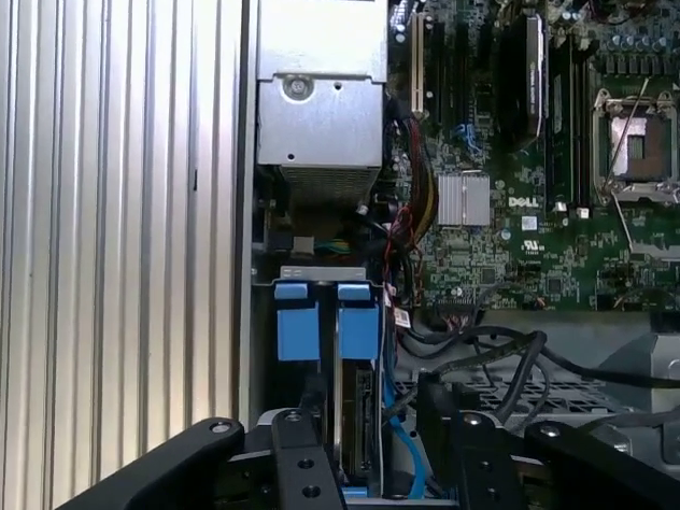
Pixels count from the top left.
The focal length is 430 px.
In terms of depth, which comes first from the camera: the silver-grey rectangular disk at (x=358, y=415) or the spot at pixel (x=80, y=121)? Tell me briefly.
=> the silver-grey rectangular disk at (x=358, y=415)
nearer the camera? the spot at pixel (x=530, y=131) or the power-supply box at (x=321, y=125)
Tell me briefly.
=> The power-supply box at (x=321, y=125) is nearer.
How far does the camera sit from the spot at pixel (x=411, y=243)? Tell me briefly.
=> 303 mm from the camera.
